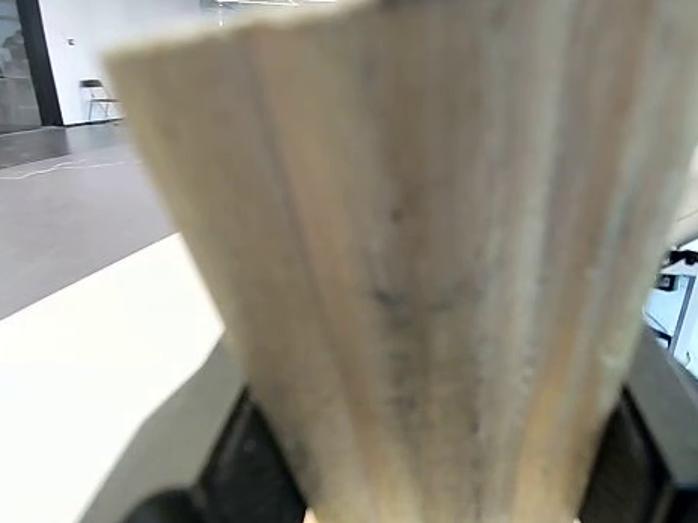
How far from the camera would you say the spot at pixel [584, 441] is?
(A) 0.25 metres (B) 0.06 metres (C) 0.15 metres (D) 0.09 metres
(B) 0.06 metres
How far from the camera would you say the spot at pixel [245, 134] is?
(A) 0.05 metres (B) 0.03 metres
(A) 0.05 metres
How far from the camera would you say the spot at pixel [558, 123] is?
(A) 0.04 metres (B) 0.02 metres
(A) 0.04 metres
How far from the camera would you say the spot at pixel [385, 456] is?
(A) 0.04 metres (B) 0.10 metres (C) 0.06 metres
(C) 0.06 metres
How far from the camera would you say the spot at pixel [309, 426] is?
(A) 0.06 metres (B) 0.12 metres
(A) 0.06 metres
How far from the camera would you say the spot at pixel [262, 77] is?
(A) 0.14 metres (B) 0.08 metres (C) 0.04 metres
(C) 0.04 metres
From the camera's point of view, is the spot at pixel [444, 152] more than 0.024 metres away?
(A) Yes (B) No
(A) Yes
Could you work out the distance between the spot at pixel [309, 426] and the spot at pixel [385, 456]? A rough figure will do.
0.01 metres.
